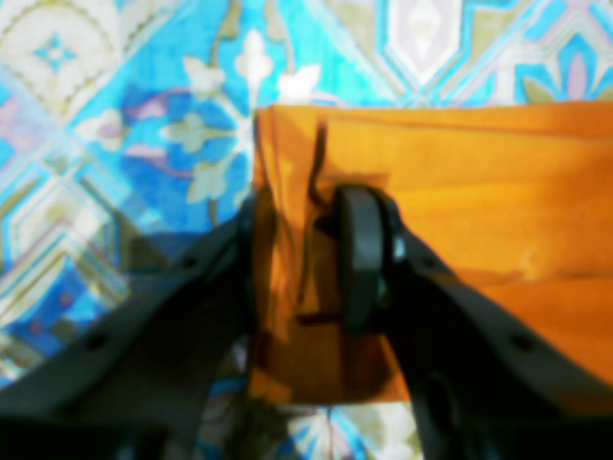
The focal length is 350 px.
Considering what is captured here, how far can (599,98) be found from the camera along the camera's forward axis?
0.133m

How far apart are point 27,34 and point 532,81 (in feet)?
0.602

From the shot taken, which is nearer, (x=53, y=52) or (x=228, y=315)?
(x=228, y=315)

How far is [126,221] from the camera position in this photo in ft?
0.402

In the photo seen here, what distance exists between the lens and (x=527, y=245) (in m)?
0.119

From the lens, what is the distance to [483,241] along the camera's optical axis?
117 millimetres

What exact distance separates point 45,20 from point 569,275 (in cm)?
20.5

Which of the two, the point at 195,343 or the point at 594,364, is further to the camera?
the point at 594,364

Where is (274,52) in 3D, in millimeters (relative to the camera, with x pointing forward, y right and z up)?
(125, -11, 63)

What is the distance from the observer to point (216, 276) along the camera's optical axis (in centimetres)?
8.4

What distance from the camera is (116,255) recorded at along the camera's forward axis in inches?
4.81

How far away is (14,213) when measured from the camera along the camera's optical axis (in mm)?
121

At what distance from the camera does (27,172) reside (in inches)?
4.76

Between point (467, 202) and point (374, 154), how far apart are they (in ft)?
0.125

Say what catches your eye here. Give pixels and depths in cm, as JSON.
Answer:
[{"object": "T-shirt", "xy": [509, 211], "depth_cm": 11.9}]

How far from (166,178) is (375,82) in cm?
8.3

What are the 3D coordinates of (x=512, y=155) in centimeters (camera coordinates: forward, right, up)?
(11.4, 6.9, 2.5)
